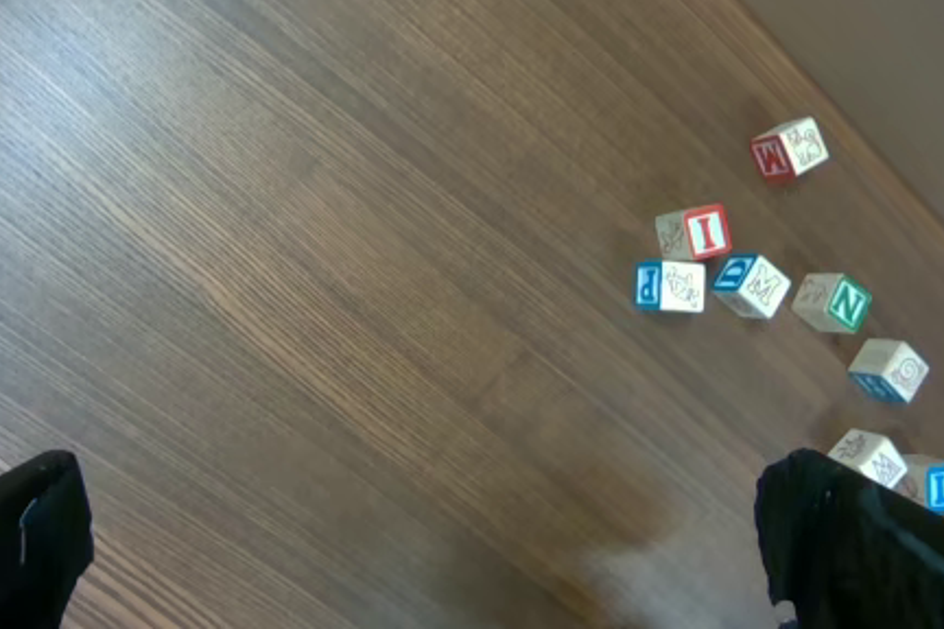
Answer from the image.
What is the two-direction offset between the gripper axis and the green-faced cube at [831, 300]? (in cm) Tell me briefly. Move the gripper 25.9 cm right and 16.8 cm down.
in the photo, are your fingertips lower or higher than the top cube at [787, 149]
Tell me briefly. In the photo, the fingertips appear lower than the top cube at [787, 149].
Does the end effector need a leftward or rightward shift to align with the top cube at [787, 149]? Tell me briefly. That's right.
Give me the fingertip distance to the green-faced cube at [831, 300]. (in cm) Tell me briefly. About 45.0 cm from the green-faced cube at [831, 300].
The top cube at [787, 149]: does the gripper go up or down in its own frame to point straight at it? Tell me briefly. Shift down.
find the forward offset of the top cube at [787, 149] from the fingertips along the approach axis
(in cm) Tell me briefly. Something like 36.7 cm.
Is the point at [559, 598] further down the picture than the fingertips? Yes.
